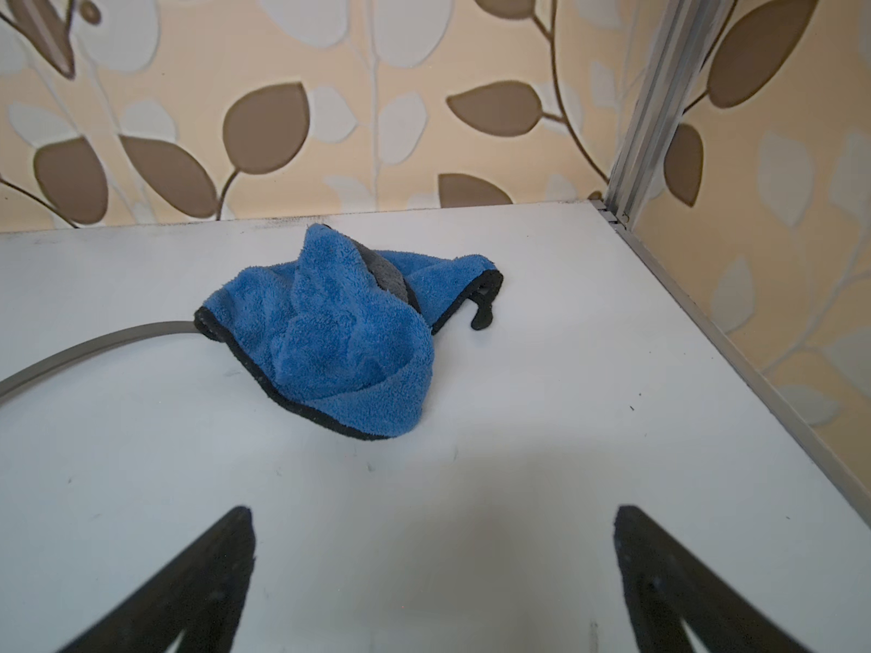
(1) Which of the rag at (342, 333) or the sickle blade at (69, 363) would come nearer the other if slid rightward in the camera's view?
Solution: The sickle blade
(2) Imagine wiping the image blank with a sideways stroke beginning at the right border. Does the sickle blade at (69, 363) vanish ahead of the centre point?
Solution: No
